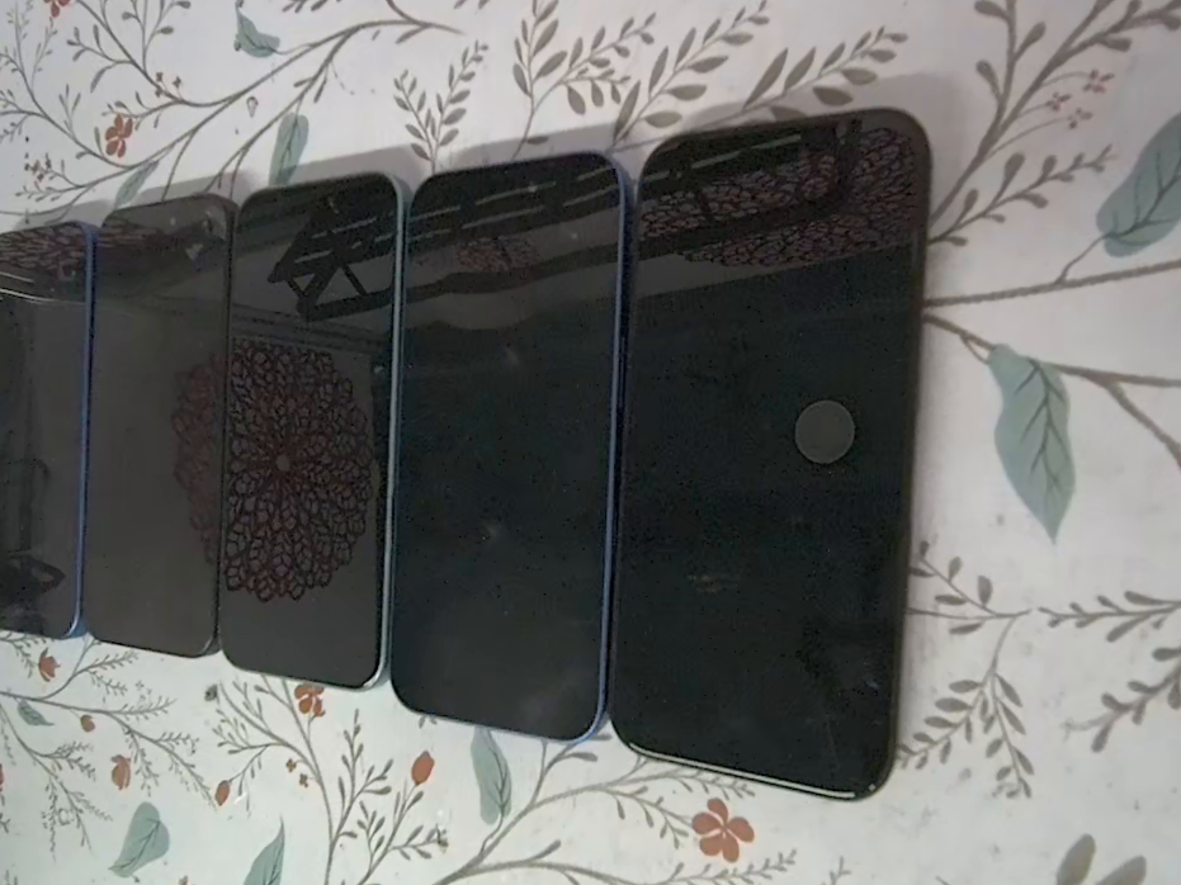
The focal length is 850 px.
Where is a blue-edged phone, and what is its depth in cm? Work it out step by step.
Position in the image: (38, 264)
Endpoints: (22, 631), (40, 226)
Apparent span = √((40 - 22)² + (631 - 226)²) = 405 px
True span ≈ 14.7 cm
Depth = focal length · true span / apparent span = 850 · 14.7 / 405 = 30.9 cm
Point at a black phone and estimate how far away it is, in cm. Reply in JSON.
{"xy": [511, 337], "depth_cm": 23.7}
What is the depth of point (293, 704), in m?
0.28
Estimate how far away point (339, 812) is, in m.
0.27
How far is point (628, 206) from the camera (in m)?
0.22
